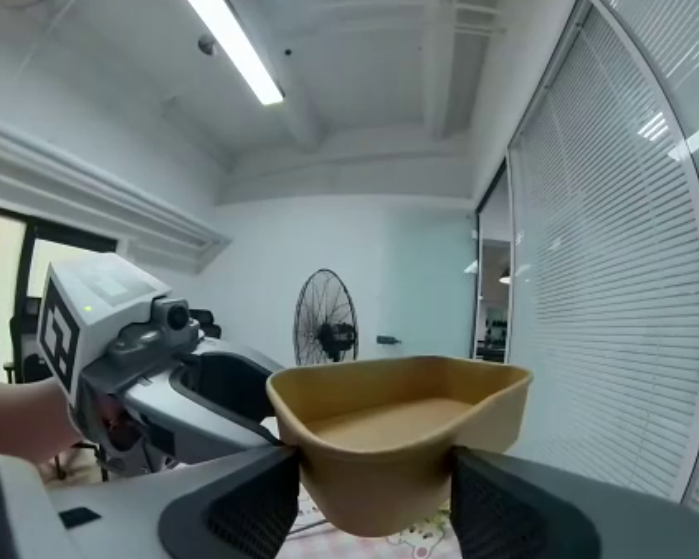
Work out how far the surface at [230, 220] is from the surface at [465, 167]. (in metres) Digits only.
2.827
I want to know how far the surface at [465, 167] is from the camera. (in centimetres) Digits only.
255.2
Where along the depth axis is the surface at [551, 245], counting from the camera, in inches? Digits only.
35.9
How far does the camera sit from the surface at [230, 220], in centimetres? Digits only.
307.3
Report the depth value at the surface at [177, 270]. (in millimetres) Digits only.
2775
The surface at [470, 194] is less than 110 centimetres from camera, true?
no
